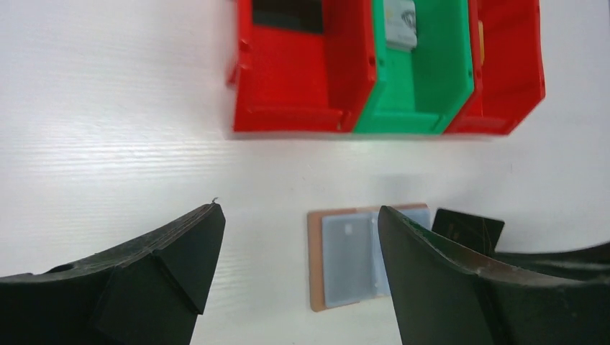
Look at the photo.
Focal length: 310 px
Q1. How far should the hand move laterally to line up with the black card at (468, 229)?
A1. 13.7 centimeters to the right or so.

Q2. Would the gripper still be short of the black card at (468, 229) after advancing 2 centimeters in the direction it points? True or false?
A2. True

